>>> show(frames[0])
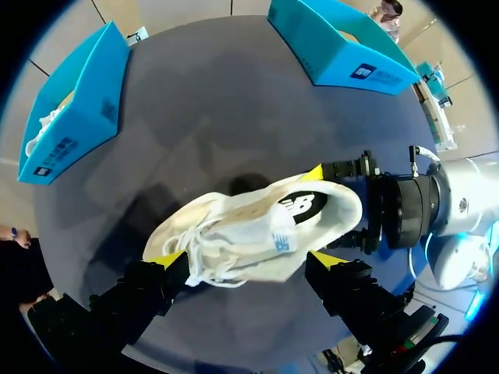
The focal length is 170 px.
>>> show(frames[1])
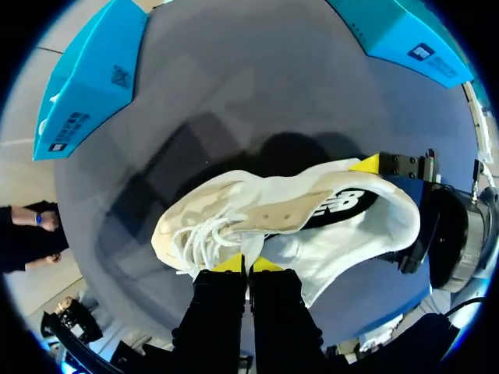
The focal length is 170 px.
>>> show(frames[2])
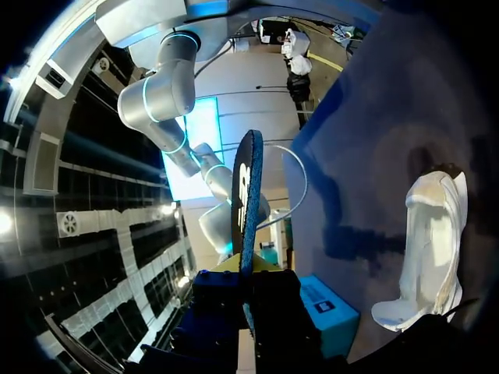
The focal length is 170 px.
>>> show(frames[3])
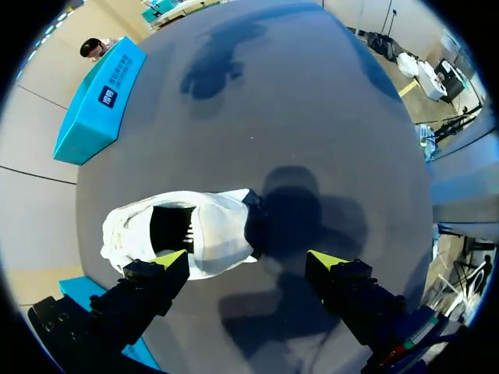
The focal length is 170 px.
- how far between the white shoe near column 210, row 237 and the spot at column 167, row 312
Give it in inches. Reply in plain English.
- The distance is about 10.3 inches.
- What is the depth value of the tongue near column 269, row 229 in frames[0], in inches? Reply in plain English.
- I'd say 5.9 inches.
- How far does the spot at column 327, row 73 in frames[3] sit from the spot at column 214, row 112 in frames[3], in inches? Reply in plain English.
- I'd say 8.4 inches.
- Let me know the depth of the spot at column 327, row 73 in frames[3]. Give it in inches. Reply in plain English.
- I'd say 8.3 inches.
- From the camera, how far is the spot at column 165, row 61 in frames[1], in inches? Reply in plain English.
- It's 7.4 inches away.
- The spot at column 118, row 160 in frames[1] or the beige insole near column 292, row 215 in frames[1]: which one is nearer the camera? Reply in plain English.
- The nearer one is the beige insole near column 292, row 215 in frames[1].
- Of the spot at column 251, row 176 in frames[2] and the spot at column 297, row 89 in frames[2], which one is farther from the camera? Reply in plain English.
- The spot at column 297, row 89 in frames[2] is the farther one.
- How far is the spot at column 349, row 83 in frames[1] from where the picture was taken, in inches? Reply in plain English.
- 6.4 inches.
